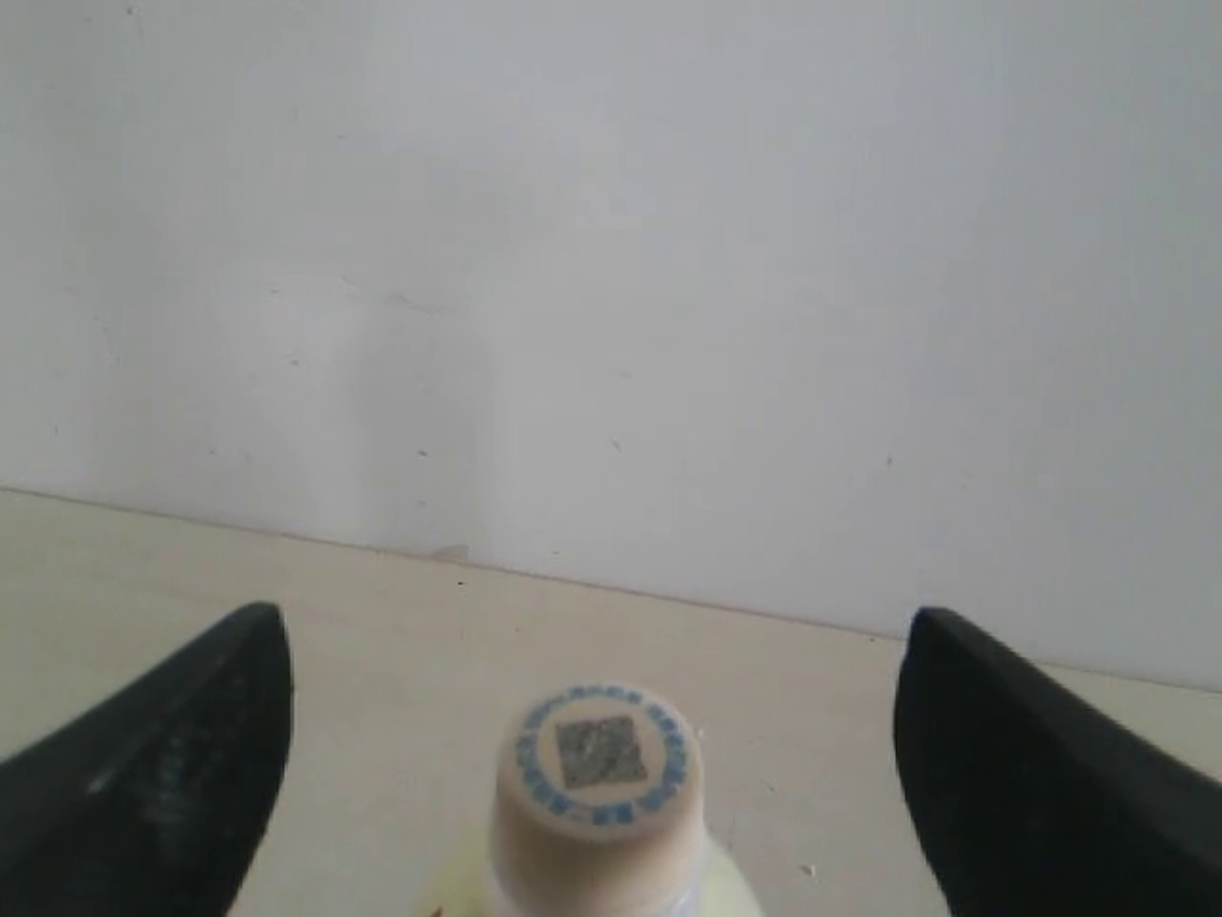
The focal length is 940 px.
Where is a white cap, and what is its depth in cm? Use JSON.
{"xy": [600, 835], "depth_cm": 12.3}
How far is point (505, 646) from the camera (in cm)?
45.2
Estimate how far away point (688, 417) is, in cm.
43.3
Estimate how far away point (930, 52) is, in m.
0.335
